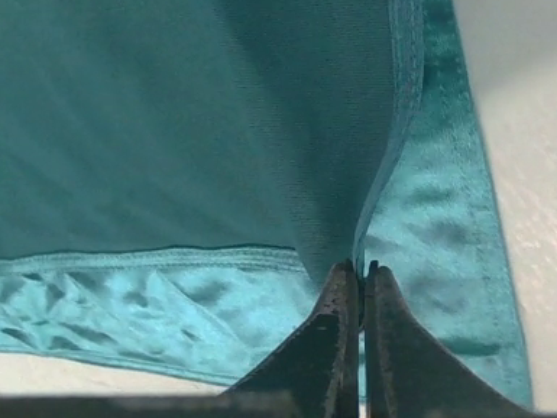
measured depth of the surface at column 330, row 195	15.5 centimetres.
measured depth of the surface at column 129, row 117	19.6 centimetres.
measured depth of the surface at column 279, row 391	7.9 centimetres.
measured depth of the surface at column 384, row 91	13.8 centimetres.
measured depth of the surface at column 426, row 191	16.5 centimetres.
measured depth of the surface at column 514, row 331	18.1 centimetres.
